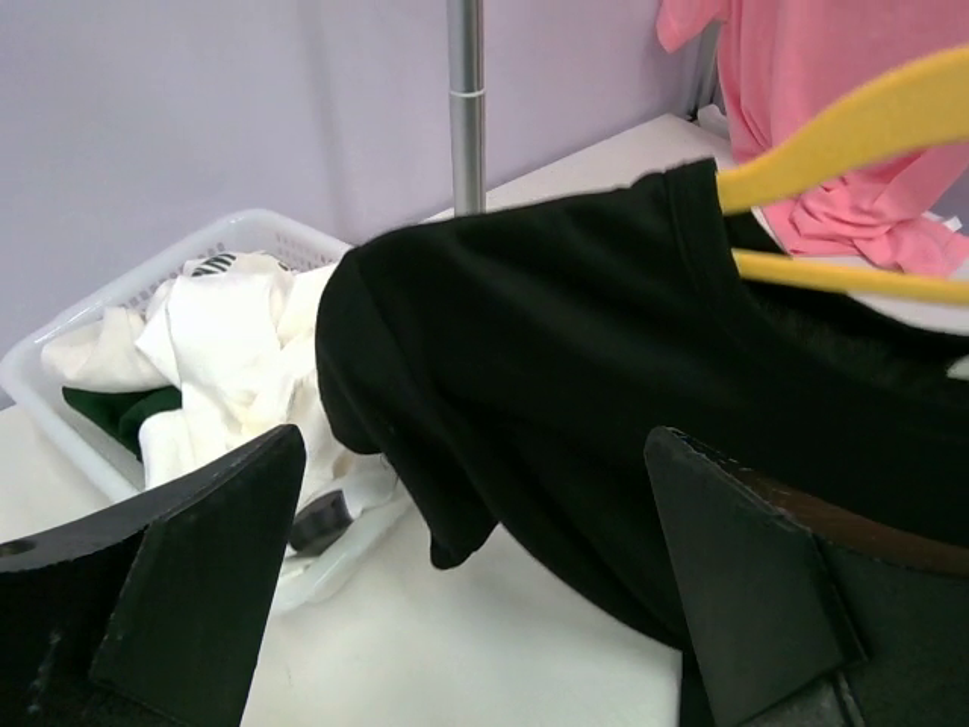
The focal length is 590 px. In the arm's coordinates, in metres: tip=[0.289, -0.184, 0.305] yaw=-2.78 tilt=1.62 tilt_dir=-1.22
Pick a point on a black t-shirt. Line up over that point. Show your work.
Black t-shirt: pixel (506, 349)
Where the gripper would land: (511, 725)
Error right in the picture ≈ 0.007 m
Error up in the picture ≈ 0.065 m
Picture right, in the arm's axes = (cos(yaw), sin(yaw)) = (cos(-2.78), sin(-2.78)) = (-0.935, -0.354)
Picture up, in the arm's axes = (-sin(yaw), cos(yaw)) = (0.354, -0.935)
Move = error right × picture right + error up × picture up = 0.007 × (-0.935, -0.354) + 0.065 × (0.354, -0.935) = (0.016, -0.063) m
Goal = tip + move = (0.289, -0.184) + (0.016, -0.063) = (0.305, -0.247) m
Length of the move = √(0.016² + (-0.063)²) = 0.065 m
Lined up before the move (within 0.02 m)? 0.065 ≥ 0.02, so no
